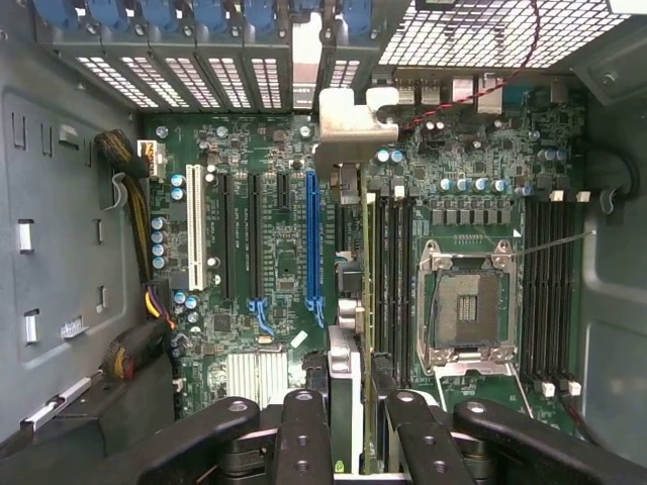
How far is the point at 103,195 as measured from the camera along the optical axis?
227mm

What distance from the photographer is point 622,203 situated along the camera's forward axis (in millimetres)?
271

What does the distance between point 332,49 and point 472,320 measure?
0.216 metres

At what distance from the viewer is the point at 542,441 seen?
8.7 centimetres

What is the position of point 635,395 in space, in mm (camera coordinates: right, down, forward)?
(206, 97, 259)

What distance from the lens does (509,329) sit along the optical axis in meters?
0.301

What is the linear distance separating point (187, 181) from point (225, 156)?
0.107 ft

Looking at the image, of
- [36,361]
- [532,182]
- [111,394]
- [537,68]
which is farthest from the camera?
[532,182]

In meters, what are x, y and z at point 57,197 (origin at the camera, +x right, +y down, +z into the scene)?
(-0.124, -0.023, 0.185)

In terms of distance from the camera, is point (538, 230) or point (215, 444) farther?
point (538, 230)

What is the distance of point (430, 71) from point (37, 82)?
0.703 ft

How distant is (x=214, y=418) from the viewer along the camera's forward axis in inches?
3.79

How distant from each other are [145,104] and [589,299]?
34.6 centimetres

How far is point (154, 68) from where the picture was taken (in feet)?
0.646

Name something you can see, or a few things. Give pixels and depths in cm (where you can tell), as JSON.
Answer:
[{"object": "gpu", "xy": [348, 354]}, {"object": "empty CPU socket", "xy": [471, 302], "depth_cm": 29.7}]

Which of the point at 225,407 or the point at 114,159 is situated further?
the point at 114,159

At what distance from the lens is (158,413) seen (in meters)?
0.242

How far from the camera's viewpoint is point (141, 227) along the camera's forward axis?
0.267 metres
